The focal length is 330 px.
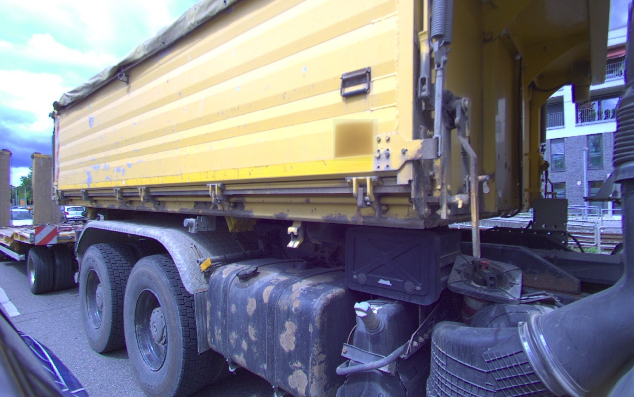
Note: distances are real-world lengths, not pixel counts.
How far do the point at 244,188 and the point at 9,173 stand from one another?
48.7ft

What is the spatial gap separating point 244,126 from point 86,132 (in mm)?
2270

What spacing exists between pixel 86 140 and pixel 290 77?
271 centimetres

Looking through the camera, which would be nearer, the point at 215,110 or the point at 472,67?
the point at 472,67

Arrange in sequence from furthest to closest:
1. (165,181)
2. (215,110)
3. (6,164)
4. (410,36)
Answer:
(6,164) > (165,181) > (215,110) > (410,36)

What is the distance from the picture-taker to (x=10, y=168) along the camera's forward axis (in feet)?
39.4

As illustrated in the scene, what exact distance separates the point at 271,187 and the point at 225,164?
20.0 inches

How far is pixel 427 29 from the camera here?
1.02m

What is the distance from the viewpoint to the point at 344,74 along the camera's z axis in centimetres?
130

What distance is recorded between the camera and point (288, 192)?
1.51m

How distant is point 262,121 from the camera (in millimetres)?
1862

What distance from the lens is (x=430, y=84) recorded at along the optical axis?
105 centimetres

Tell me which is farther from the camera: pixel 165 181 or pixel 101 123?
pixel 101 123

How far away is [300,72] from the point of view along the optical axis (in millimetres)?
1383

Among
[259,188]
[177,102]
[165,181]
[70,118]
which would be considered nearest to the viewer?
[259,188]

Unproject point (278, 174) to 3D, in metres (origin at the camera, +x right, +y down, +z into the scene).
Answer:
(-0.15, -0.10, 1.50)

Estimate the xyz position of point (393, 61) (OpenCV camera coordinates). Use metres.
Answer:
(0.28, -0.45, 1.14)

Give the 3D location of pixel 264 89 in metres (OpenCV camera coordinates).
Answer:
(-0.22, -0.50, 1.56)

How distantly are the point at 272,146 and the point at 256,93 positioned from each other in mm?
360

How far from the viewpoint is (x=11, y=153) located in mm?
11974

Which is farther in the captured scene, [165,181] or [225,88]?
[165,181]

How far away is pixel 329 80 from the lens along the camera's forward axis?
4.49 ft

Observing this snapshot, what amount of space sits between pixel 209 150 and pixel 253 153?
0.29 metres
